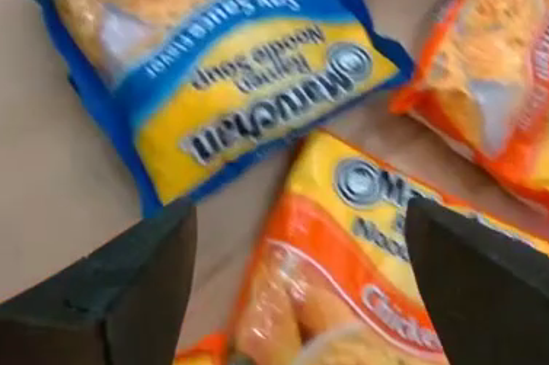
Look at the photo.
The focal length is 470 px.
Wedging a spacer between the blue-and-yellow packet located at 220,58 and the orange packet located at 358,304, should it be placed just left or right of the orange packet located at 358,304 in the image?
Left
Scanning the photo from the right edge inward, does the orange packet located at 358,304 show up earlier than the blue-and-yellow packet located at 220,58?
Yes
